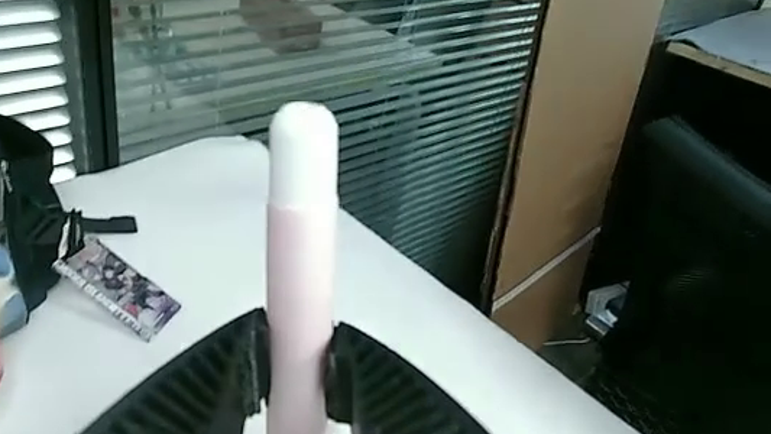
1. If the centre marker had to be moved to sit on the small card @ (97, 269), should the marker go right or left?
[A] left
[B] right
A
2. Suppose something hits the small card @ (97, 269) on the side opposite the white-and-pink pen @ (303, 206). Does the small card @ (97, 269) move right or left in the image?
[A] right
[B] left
A
